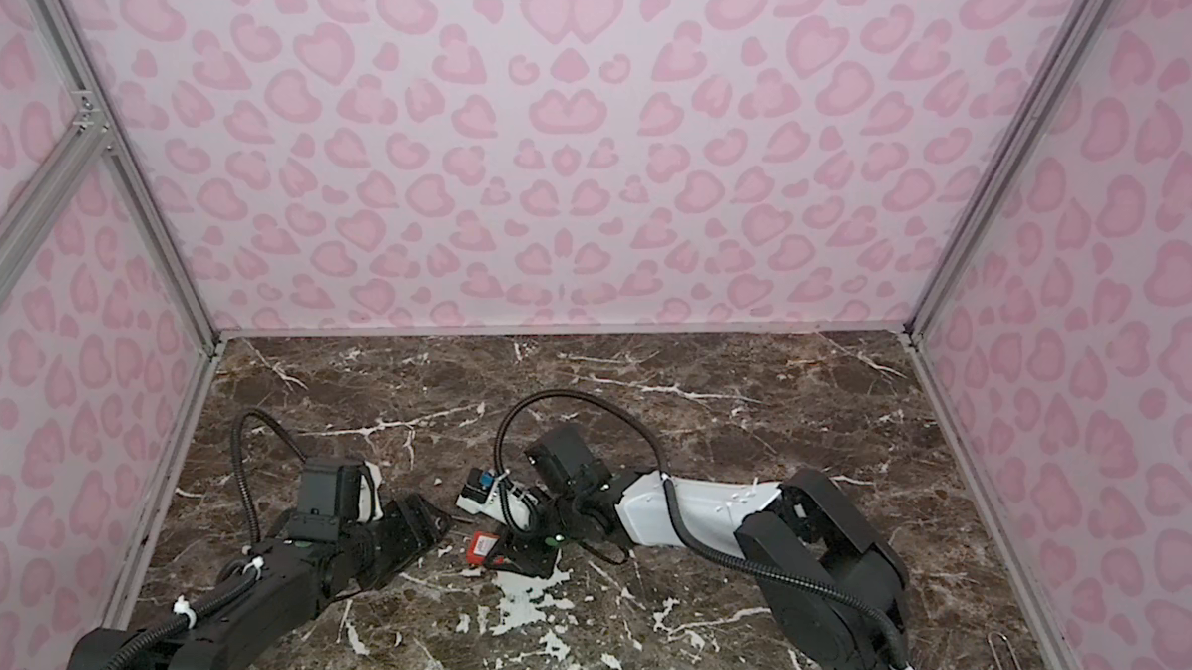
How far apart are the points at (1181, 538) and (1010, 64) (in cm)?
59.0
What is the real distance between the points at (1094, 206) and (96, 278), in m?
1.255
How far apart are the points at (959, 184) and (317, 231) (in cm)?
93.3
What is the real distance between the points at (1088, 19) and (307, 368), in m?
1.118
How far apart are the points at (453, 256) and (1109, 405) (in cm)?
88.4
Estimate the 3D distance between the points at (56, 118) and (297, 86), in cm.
28.4
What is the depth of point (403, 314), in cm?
124.4
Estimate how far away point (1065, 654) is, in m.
0.932
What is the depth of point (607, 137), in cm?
101.3
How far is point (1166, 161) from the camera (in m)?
0.799
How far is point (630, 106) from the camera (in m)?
0.976
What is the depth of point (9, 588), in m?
0.819
